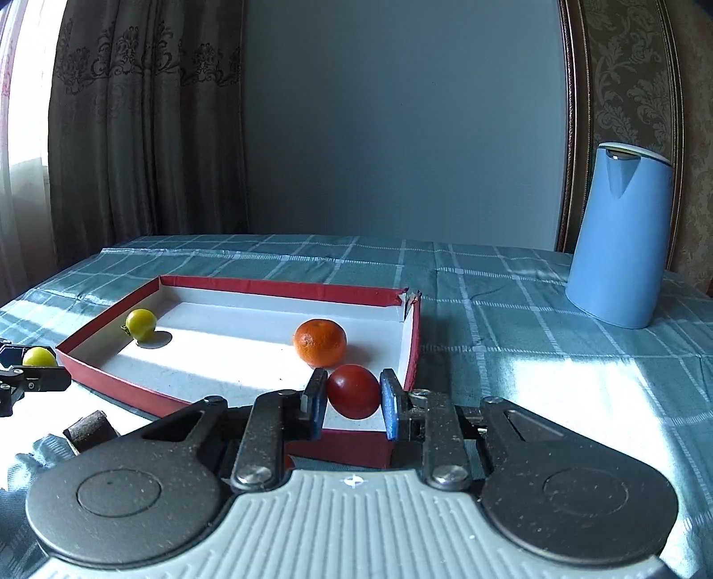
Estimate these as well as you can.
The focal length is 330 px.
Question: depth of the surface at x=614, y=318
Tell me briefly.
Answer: Approximately 332 millimetres.

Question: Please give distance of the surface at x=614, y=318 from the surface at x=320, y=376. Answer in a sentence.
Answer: It's about 406 millimetres.

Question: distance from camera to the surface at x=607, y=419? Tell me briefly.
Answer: Depth: 195 millimetres.

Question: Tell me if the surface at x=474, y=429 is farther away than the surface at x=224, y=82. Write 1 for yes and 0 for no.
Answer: 0

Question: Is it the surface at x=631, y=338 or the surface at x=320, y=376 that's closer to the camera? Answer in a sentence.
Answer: The surface at x=320, y=376 is nearer the lens.

